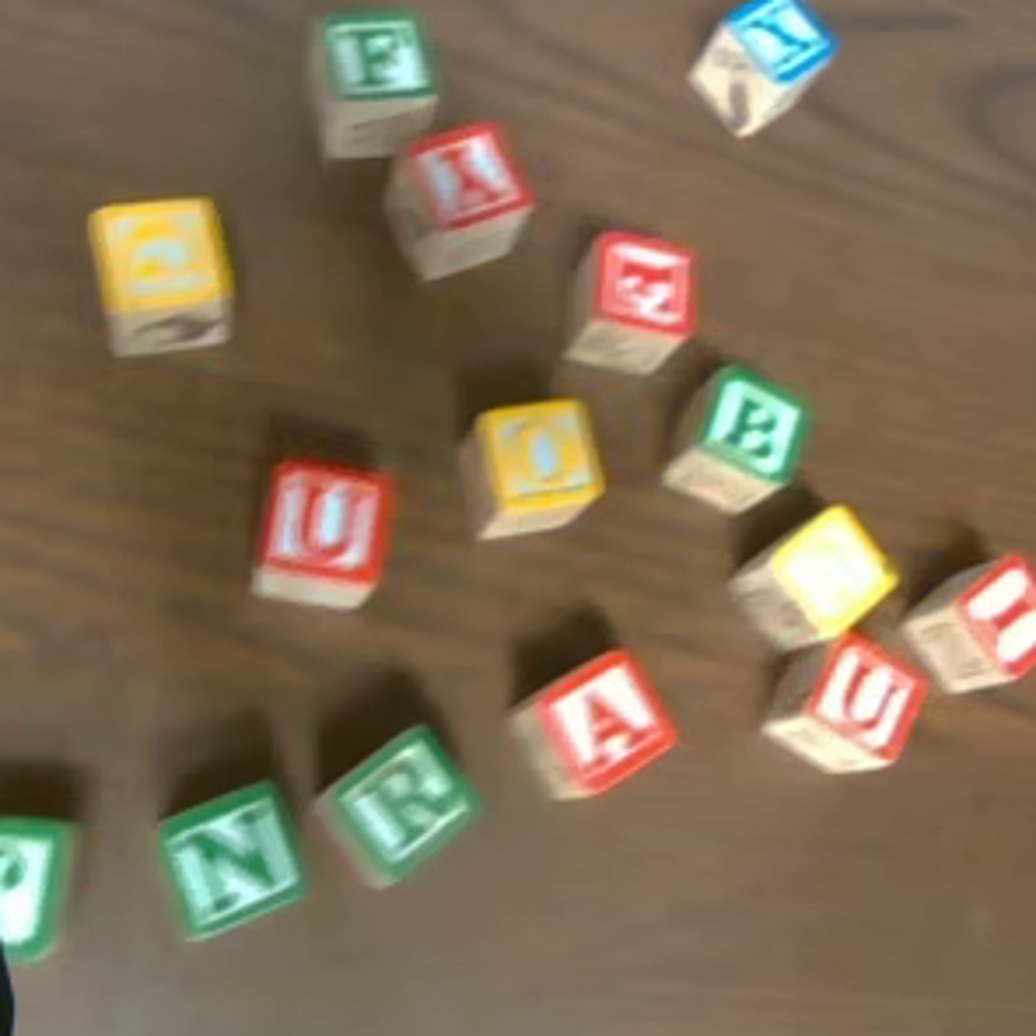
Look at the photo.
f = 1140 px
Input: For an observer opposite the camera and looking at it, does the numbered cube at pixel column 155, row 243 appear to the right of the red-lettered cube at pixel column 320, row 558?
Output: yes
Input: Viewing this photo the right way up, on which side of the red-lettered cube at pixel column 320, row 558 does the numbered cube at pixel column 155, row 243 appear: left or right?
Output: left
